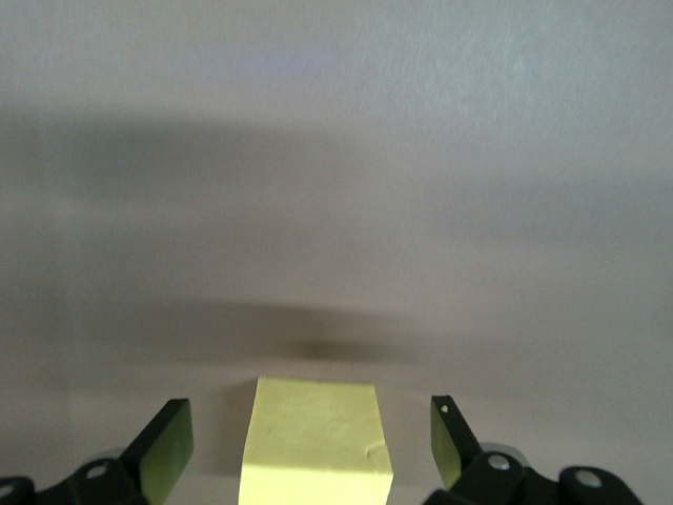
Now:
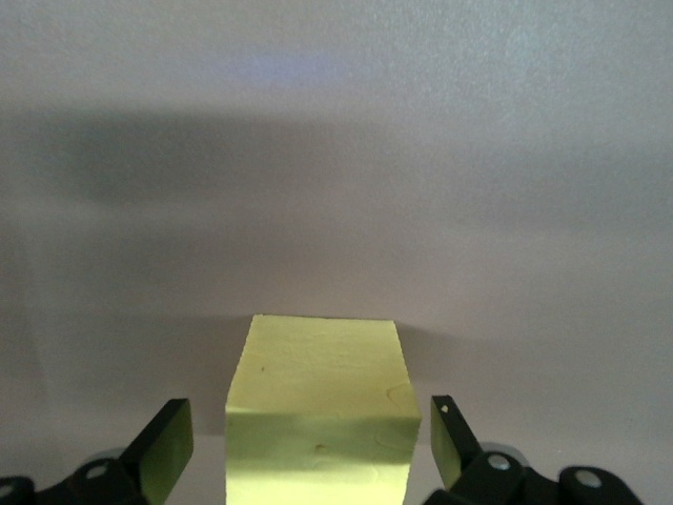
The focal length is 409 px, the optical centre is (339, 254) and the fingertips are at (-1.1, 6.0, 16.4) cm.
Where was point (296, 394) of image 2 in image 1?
[296, 454]
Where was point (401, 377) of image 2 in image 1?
[378, 439]
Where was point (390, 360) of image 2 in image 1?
[370, 423]
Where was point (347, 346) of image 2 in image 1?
[336, 410]
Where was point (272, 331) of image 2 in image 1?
[275, 395]
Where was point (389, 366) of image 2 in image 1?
[369, 430]
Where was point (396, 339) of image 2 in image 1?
[375, 403]
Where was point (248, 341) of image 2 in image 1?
[256, 404]
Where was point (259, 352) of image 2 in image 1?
[265, 415]
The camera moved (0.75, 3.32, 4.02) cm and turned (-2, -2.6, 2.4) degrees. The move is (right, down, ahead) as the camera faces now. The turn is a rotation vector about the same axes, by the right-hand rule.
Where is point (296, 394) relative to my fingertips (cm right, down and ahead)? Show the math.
In image 1: (296, 454)
Lens distortion: too large to triangulate
Estimated depth: about 13.7 cm
Right of the camera = (x - centre x) * depth / focal length = (296 - 339) * 13.7 / 409 = -1.4 cm
Down from the camera = (y - centre y) * depth / focal length = (394 - 254) * 13.7 / 409 = 4.7 cm
Offset = (right, down, depth) - fingertips = (-1.4, 4.7, 13.7) - (-1.1, 6.0, 16.4) = (-0.3, -1.3, -2.7) cm
Between the fingers? maybe
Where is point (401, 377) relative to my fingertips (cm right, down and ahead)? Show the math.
In image 1: (378, 439)
Lens distortion: small
Corrected for the turn = (378, 439) rotated by (2, 2.6, -2.4) degrees = (403, 421)
Disparity in y = 421 - 377 = 44 px
Pixels from centre = 421 - 254 = 167 px
Depth = (focal length * move down - pixels from centre * move ahead) / disparity = (409 * 3.32 - 167 * 4.02) / 44 = (1357.88 - 671.34) / 44 = 686.54 / 44 = 15.6 cm
Right of the camera = (x - centre x) * depth / focal length = (401 - 339) * 15.6 / 409 = 2.4 cm
Down from the camera = (y - centre y) * depth / focal length = (377 - 254) * 15.6 / 409 = 4.7 cm
Offset = (right, down, depth) - fingertips = (2.4, 4.7, 15.6) - (-1.1, 6.0, 16.4) = (3.5, -1.3, -0.8) cm
Between the fingers? maybe
